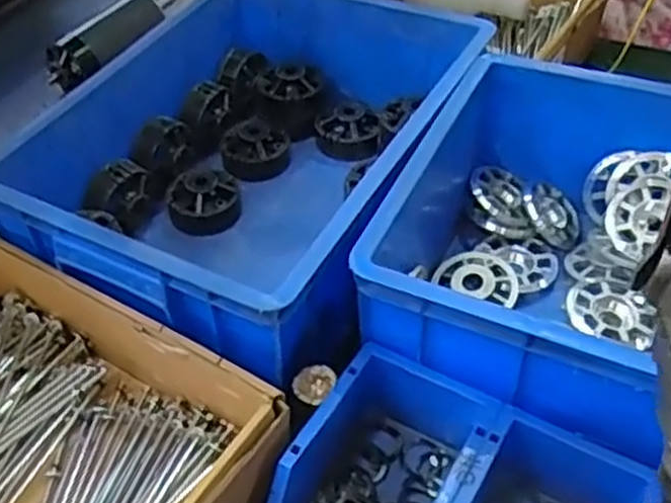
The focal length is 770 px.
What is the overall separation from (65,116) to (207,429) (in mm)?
311

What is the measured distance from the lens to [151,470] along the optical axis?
535mm

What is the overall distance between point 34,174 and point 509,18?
0.592 meters

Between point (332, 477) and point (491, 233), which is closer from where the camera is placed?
point (332, 477)

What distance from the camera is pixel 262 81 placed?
835 mm

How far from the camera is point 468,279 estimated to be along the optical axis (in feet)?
2.208

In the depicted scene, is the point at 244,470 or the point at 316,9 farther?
the point at 316,9

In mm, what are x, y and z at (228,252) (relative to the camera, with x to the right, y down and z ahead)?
(-106, 1, 758)

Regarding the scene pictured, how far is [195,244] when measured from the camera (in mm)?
755

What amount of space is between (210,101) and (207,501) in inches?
18.26

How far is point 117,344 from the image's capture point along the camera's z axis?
0.603 metres

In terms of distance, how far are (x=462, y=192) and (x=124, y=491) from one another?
15.43 inches

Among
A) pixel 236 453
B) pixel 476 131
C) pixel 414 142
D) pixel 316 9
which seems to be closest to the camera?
pixel 236 453

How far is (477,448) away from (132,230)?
15.46 inches

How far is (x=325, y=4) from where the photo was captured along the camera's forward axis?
816 millimetres

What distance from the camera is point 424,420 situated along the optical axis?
24.09 inches

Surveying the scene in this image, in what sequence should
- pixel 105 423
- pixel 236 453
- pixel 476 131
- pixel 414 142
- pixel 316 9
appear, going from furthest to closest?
pixel 316 9 → pixel 476 131 → pixel 414 142 → pixel 105 423 → pixel 236 453

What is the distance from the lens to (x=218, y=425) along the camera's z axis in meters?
0.563

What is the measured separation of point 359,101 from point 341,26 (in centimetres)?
8.1

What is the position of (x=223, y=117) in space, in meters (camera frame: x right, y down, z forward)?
(-0.120, -0.143, 0.817)

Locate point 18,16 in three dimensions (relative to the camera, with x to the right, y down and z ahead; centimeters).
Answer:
(-48.3, -35.9, 113.9)

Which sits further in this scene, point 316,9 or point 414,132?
point 316,9

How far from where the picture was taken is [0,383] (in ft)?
1.908
